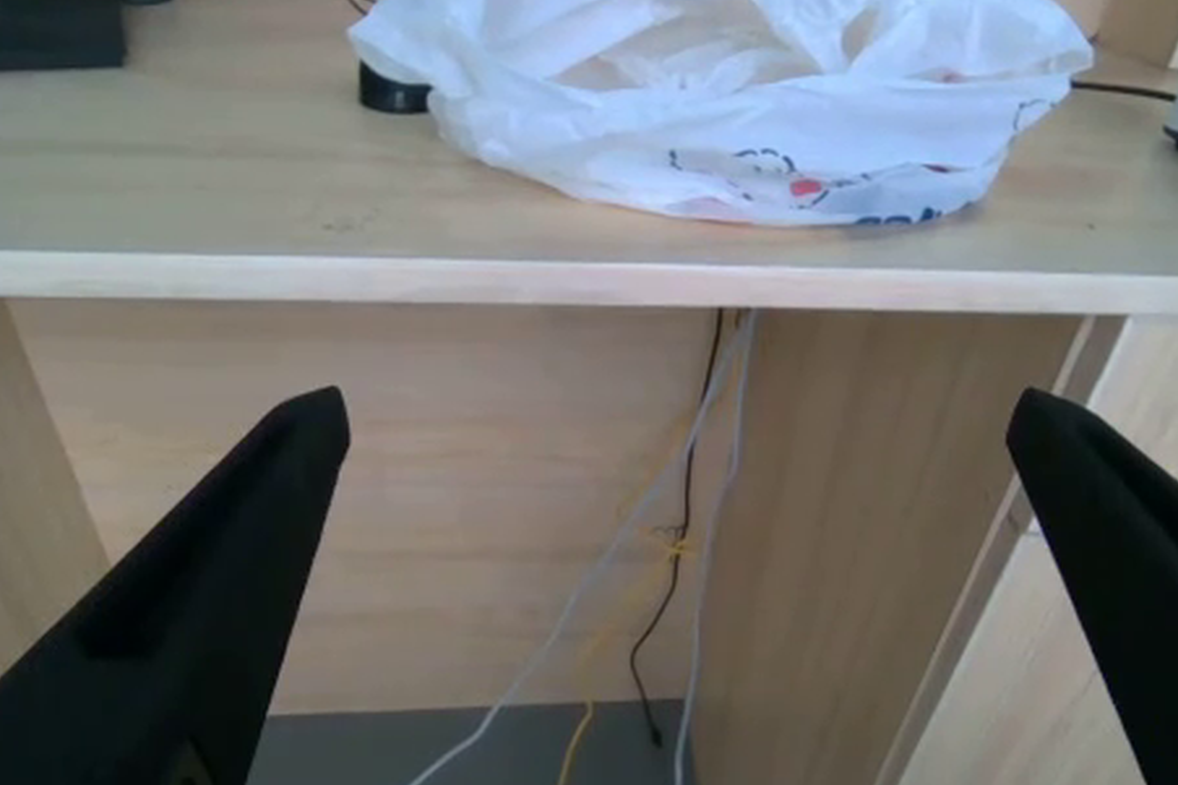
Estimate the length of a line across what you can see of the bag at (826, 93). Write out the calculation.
Physical size ≈ 30.5 cm
Edge pixels: (431, 93), (1064, 93)
Size in the image = 1064 - 431 = 633 px
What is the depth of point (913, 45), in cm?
44.6
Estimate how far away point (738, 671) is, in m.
0.97
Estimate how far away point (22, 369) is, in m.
0.84
